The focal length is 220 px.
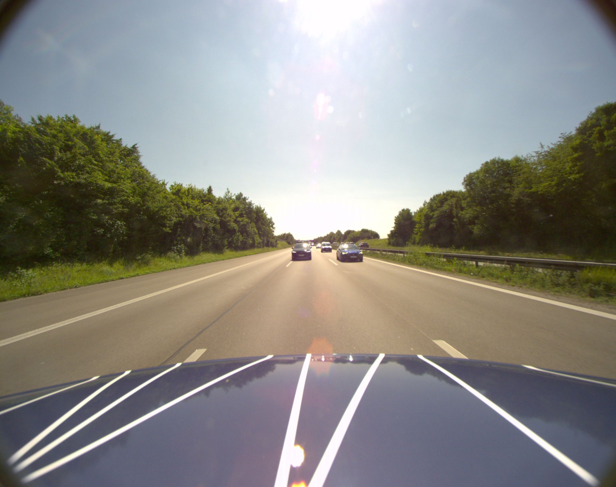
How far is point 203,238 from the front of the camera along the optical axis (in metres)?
30.0

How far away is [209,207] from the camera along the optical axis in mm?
30749

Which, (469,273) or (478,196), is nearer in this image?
(469,273)

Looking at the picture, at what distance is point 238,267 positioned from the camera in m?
16.3

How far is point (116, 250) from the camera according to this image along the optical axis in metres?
15.6

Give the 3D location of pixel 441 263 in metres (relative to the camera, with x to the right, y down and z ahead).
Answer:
(7.34, 0.96, 11.99)

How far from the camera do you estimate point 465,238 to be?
4051 cm

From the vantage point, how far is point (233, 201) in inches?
1804

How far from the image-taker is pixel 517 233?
106 ft

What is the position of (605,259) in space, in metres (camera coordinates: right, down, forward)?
(26.03, 1.22, 19.00)

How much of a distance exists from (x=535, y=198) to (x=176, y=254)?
42.2 m

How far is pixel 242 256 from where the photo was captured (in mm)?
31702

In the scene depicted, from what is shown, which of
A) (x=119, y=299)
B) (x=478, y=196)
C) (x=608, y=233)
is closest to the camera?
(x=119, y=299)

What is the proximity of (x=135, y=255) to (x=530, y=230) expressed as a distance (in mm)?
46147

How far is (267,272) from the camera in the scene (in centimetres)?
1315

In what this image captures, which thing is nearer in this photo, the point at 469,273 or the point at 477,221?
the point at 469,273

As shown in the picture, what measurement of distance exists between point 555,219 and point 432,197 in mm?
30264

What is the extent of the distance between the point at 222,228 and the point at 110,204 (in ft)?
64.0

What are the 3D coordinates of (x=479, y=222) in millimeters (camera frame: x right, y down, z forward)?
(30939, -4154, 39294)

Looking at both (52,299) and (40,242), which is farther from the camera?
(40,242)

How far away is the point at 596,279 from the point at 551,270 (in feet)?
4.94

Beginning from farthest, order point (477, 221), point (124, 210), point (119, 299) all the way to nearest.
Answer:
point (477, 221) > point (124, 210) > point (119, 299)

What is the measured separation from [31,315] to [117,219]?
12.5 meters
